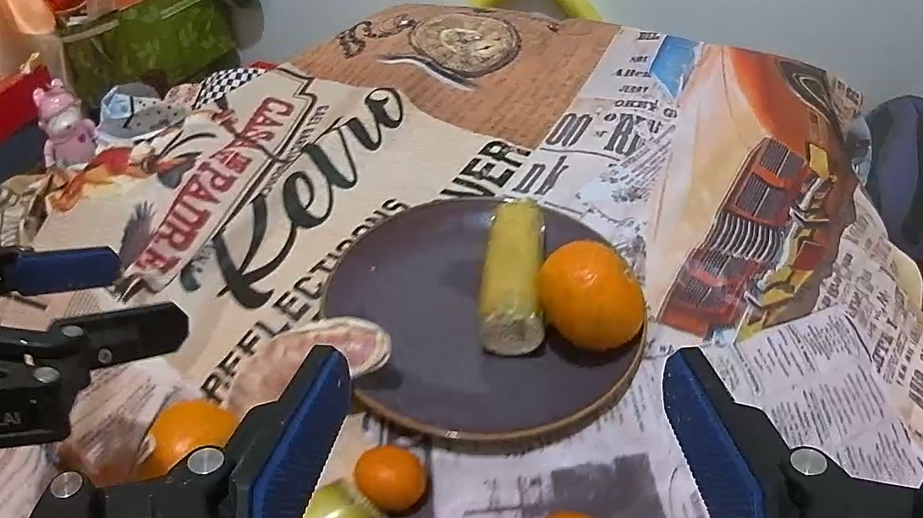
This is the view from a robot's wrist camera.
grip width for the orange seen at (591, 297): 53 mm
more remote of the plate seen at (413, 274) and the newspaper-print cloth seen at (709, 164): the newspaper-print cloth
